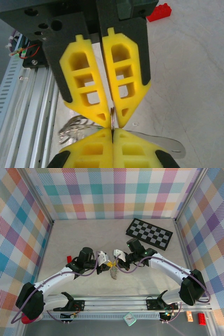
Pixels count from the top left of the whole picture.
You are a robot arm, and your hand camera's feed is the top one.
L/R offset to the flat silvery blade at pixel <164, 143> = 9.4 centimeters to the right.
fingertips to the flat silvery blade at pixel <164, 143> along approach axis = 10.4 centimeters.
